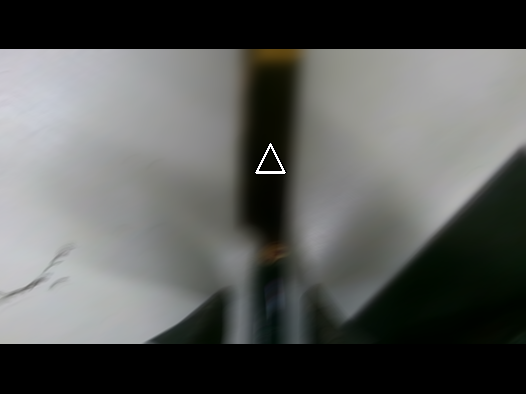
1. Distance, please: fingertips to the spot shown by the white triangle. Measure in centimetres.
approximately 5 cm
